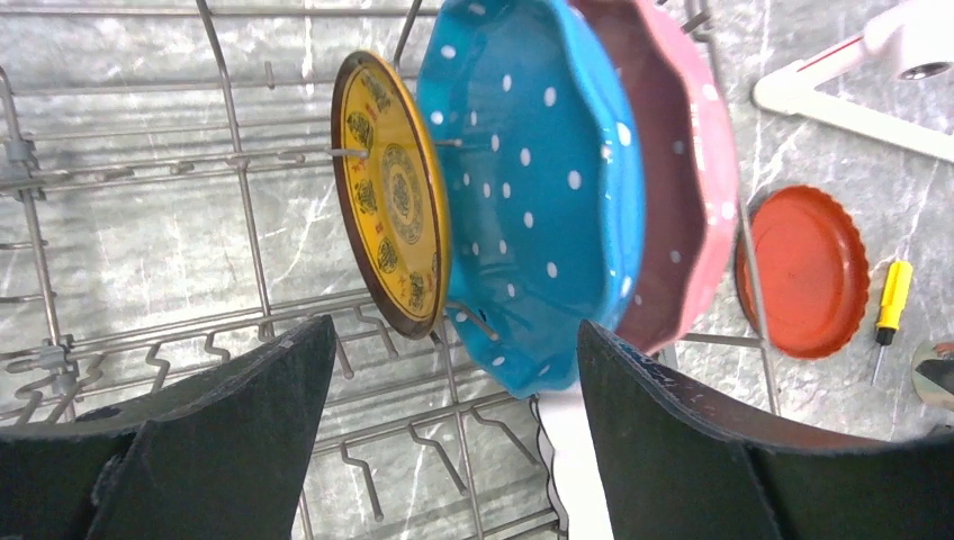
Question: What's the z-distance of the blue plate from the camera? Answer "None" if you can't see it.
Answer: Somewhere near 0.214 metres.

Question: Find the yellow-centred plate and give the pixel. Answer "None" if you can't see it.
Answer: (394, 197)

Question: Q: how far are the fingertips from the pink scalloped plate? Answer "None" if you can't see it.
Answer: The gap is 0.106 metres.

